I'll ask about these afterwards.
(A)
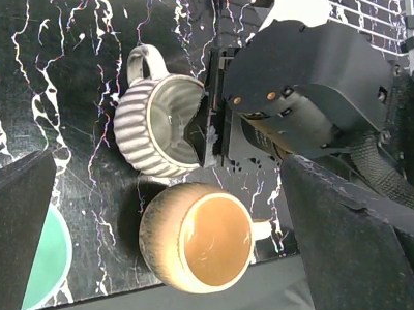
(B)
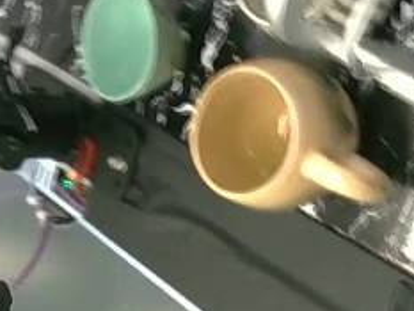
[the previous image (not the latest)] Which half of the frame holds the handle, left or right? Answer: left
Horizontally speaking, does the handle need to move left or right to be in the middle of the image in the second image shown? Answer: left
